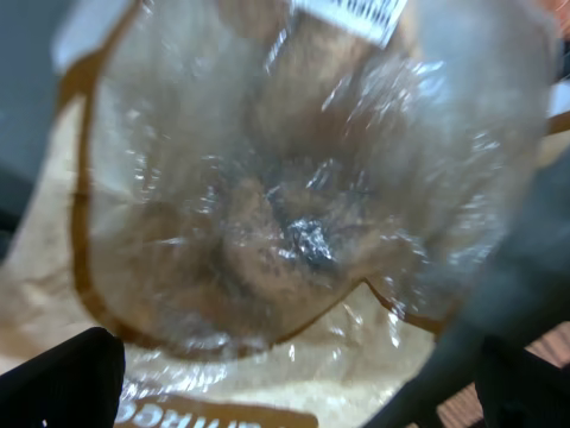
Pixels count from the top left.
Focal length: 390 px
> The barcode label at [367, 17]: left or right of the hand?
right
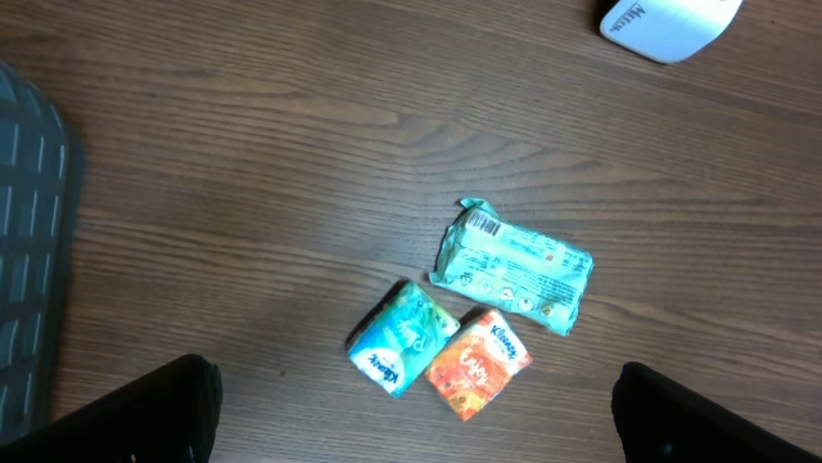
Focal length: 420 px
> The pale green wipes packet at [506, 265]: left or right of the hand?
right
